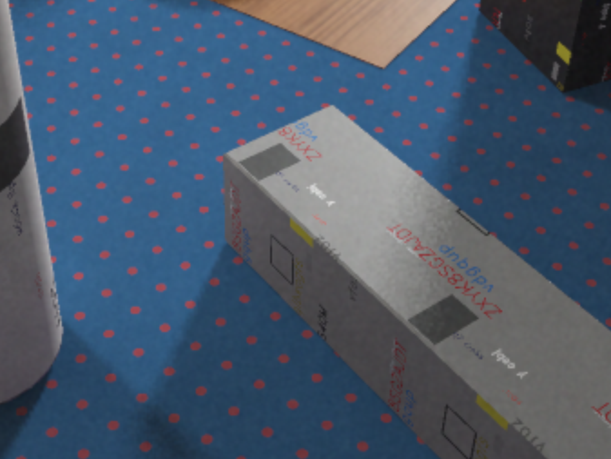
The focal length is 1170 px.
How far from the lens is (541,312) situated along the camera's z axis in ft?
1.050

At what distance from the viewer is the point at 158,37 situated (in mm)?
478

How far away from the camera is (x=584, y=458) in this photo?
0.939 ft

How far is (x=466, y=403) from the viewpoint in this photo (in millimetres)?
307

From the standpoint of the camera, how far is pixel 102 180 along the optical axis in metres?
0.413
